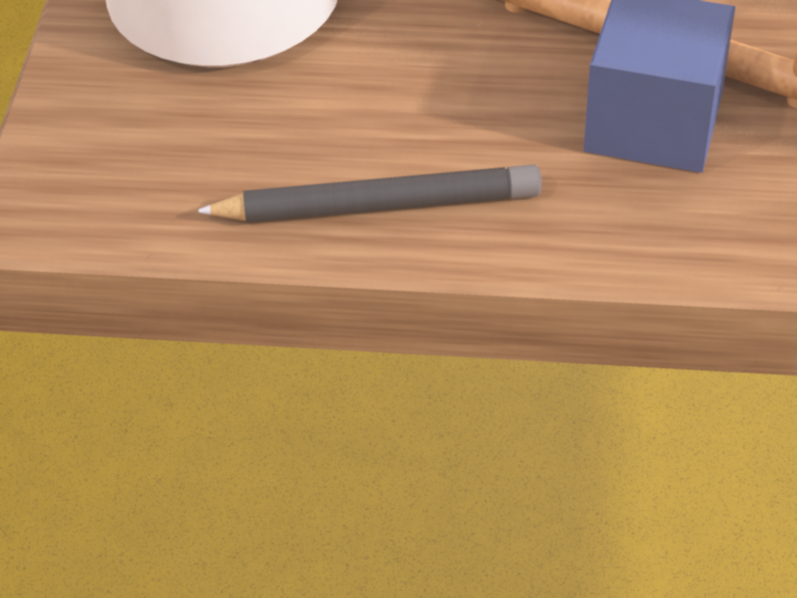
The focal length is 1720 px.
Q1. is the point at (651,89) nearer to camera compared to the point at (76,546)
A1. yes

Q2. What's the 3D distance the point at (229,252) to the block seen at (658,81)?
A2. 12 cm

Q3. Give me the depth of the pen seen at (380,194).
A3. 46 cm

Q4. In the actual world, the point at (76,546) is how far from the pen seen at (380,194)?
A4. 99 cm

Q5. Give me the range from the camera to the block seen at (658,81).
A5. 45 cm

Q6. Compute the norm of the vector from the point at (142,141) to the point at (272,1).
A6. 5 cm

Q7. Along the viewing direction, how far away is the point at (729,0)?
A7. 52 cm

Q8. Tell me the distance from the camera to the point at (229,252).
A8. 46 cm

